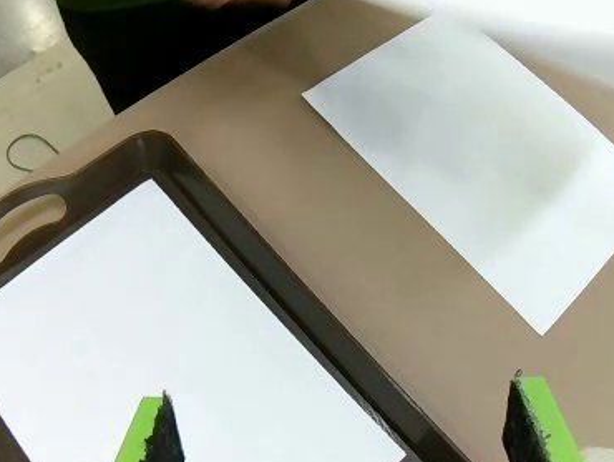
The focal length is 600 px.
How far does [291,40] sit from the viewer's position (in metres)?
0.57

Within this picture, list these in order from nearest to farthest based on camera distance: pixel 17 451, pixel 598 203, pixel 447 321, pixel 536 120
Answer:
pixel 17 451
pixel 447 321
pixel 598 203
pixel 536 120

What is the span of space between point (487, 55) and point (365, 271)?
27.1 centimetres

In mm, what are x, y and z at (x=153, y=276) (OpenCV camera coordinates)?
(-118, 35, 451)

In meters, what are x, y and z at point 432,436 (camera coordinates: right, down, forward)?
(0.087, 0.143, 0.396)

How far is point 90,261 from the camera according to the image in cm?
45.3

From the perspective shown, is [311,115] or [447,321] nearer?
[447,321]

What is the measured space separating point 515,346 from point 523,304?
0.119 ft

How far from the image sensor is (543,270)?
1.558 ft

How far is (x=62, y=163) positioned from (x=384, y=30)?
336 millimetres

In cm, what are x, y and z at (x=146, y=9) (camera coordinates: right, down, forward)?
(-19.0, -26.1, 65.9)

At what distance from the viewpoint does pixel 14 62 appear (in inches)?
63.14

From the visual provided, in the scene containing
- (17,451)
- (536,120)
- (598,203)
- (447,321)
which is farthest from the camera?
(536,120)

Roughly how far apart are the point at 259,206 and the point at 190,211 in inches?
2.24

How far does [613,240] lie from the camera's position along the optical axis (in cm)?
49.0

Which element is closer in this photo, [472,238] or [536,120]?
[472,238]

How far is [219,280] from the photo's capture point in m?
0.45

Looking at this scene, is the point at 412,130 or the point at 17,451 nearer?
the point at 17,451

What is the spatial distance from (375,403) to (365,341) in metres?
0.05

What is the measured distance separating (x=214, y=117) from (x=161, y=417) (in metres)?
0.42

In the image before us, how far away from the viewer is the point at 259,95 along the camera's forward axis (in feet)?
1.76

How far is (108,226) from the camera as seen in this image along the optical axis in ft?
1.53

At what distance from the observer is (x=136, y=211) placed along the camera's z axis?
18.63 inches
